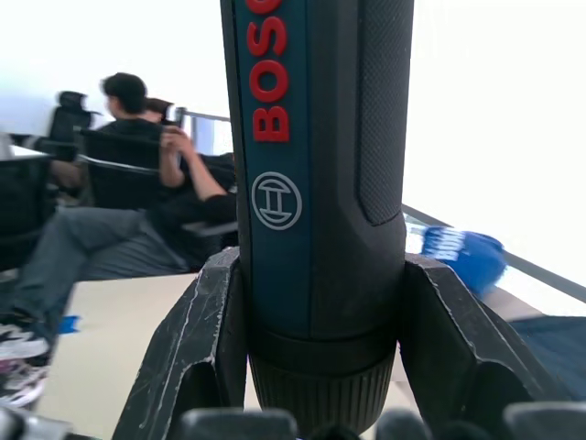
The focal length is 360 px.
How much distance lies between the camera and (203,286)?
73 mm

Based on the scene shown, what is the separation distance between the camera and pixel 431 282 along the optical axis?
72 mm

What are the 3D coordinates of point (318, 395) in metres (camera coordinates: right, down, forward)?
(0.005, 0.040, 0.080)

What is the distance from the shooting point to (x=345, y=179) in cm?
6.4

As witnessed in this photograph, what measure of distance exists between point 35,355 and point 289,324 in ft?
3.955

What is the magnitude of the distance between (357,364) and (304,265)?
0.027 meters

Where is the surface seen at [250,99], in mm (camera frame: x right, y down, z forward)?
(-8, -21, 64)

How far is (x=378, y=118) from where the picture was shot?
0.205 feet

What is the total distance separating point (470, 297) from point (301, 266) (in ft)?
0.107

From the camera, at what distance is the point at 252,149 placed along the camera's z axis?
6.6cm

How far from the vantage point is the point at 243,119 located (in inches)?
2.59

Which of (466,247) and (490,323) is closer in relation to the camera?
(490,323)

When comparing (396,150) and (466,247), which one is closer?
(396,150)

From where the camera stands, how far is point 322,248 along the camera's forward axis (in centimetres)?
6.7

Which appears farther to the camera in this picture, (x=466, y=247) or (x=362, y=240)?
(x=466, y=247)

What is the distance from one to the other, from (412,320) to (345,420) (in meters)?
0.029

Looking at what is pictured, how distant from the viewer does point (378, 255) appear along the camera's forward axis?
7.1cm

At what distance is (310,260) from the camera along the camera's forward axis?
0.225 ft

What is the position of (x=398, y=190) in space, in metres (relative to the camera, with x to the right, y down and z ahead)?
(0.021, -0.006, 0.070)

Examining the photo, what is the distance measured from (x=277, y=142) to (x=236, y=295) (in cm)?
3.3
